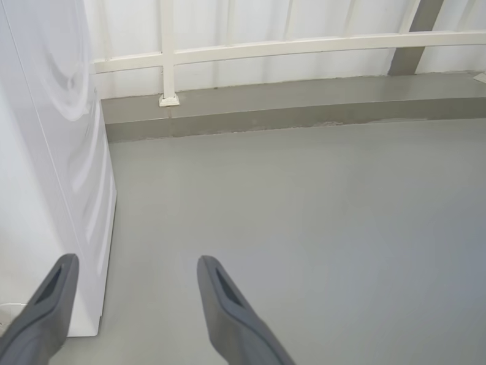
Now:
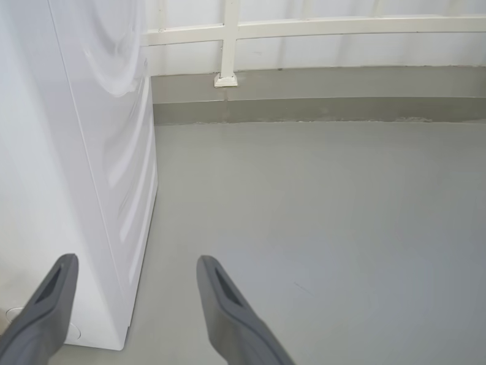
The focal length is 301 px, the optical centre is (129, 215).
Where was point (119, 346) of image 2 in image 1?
[93, 333]
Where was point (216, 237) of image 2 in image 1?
[170, 234]
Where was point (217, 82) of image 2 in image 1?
[161, 102]
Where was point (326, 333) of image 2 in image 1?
[262, 300]
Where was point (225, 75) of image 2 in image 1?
[168, 95]
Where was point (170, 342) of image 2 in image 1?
[137, 324]
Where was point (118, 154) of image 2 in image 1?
[78, 166]
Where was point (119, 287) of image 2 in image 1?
[88, 278]
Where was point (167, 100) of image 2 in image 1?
[118, 120]
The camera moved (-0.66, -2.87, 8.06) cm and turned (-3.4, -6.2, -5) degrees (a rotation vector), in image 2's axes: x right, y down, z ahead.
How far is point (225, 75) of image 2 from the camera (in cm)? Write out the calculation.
Match in image 1: (168, 95)
Lens distortion: small
Without the rotation = (168, 95) rotated by (3.4, 6.2, 5) degrees = (215, 76)
Parallax in x = 215 - 225 = -10 px
Pixels from centre = 215 - 129 = 86 px
Depth = (focal length * move right - pixels from centre * move ahead) / parallax = (301 * (-0.66) - 86 * 8.06) / (-10) = (-198.66 - 693.16) / (-10) = -891.82 / (-10) = 89.2 cm
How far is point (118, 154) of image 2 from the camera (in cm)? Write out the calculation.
Match in image 1: (78, 166)
Lens distortion: small
Without the rotation = (78, 166) rotated by (3.4, 6.2, 5) degrees = (116, 145)
Parallax in y = 145 - 154 = -9 px, too small to triangulate
Depth ≈ 36.5 cm
